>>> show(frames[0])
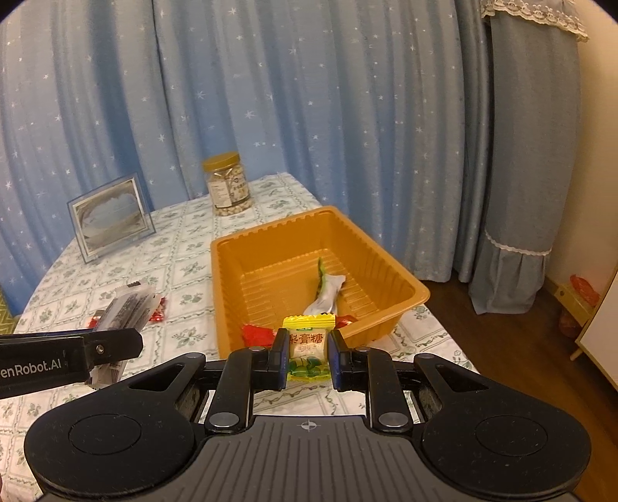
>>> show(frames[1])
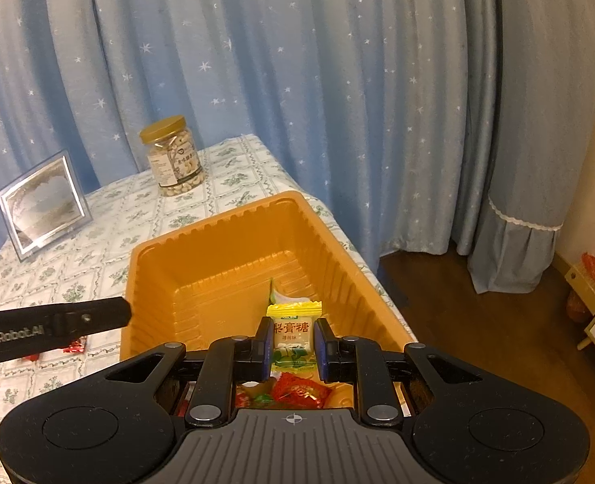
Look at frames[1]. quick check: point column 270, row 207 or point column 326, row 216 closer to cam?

point column 270, row 207

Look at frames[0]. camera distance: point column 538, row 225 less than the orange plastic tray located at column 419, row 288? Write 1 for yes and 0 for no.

0

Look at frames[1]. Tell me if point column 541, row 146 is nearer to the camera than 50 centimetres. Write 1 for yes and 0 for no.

0

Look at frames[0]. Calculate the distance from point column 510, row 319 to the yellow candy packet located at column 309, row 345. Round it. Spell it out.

one hundred forty-nine centimetres

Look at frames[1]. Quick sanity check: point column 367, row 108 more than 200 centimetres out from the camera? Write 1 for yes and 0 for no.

0

